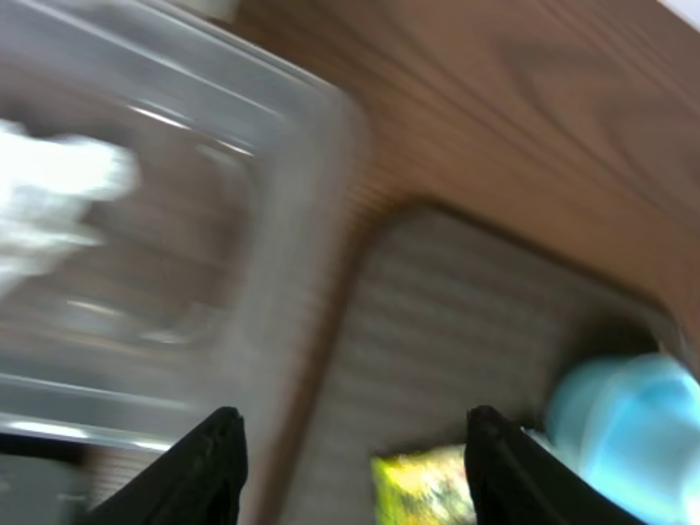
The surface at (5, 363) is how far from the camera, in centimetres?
21.2
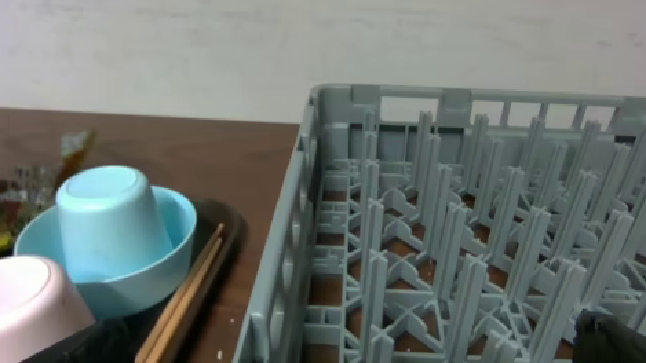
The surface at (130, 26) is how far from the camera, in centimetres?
56.5
